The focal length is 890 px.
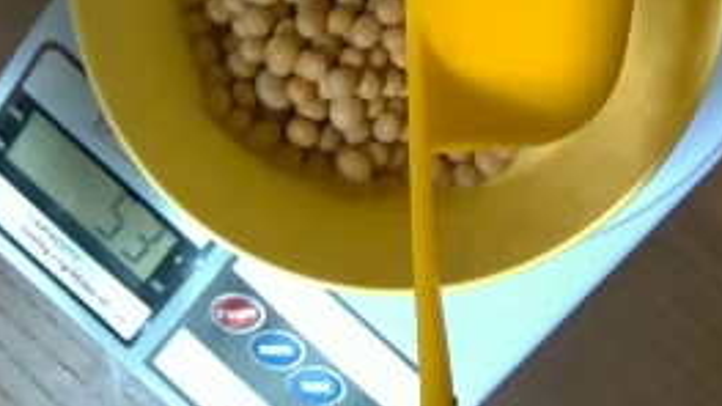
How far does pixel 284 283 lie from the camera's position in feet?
0.772

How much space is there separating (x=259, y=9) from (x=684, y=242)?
128mm

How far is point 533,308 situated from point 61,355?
0.475 ft

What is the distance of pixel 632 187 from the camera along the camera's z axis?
15.3 cm

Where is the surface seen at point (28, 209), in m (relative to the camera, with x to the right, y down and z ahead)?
(-0.090, 0.002, 0.250)

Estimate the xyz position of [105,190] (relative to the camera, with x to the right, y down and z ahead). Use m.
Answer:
(-0.068, -0.003, 0.243)

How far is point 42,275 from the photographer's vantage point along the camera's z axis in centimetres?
25.4

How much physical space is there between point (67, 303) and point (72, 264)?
12 millimetres

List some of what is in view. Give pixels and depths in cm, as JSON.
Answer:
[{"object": "pale-yellow bowl", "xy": [146, 6], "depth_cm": 18.2}]

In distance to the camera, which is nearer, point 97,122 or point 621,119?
point 621,119

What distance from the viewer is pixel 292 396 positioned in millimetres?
242

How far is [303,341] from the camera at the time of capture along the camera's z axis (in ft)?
0.781

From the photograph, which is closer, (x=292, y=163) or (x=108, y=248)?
(x=292, y=163)

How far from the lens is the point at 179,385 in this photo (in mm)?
251

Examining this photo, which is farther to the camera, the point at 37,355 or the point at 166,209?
the point at 37,355

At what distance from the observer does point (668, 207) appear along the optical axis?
21.3 cm

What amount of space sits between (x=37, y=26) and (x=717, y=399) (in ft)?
0.679

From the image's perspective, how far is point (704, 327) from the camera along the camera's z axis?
235 millimetres
